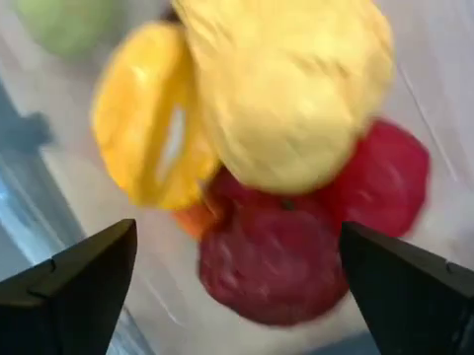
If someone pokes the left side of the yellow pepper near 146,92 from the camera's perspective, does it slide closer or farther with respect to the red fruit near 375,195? closer
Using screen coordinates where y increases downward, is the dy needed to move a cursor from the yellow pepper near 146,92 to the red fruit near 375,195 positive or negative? positive
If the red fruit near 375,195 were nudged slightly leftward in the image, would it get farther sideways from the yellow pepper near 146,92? no
